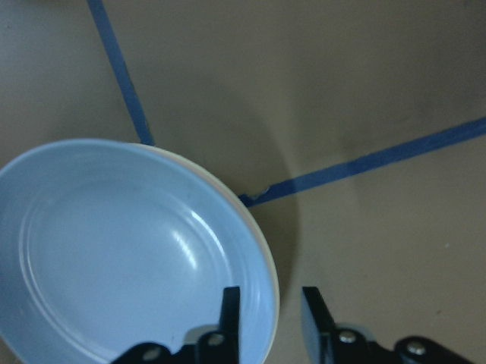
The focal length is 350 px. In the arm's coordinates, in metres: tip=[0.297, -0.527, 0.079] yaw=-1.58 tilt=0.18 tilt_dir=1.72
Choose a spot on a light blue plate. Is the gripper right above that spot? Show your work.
Light blue plate: at (125, 242)
Going straight down, the gripper lands at: (284, 251)
Error right in the image ≈ -0.109 m
Error up in the image ≈ 0.008 m
Image right, in the arm's axes = (cos(yaw), sin(yaw)) = (cos(-1.58), sin(-1.58)) = (-0.009, -1.000)
Image up, in the arm's axes = (-sin(yaw), cos(yaw)) = (1.000, -0.009)
Move = error right × image right + error up × image up = -0.109 × (-0.009, -1.000) + 0.008 × (1.000, -0.009) = (0.009, 0.109) m
Target = tip + move = (0.297, -0.527) + (0.009, 0.109) = (0.306, -0.418) m
Length of the move = √(0.009² + 0.109²) = 0.109 m
Lined up (within 0.02 m)? 0.109 ≥ 0.02, so no
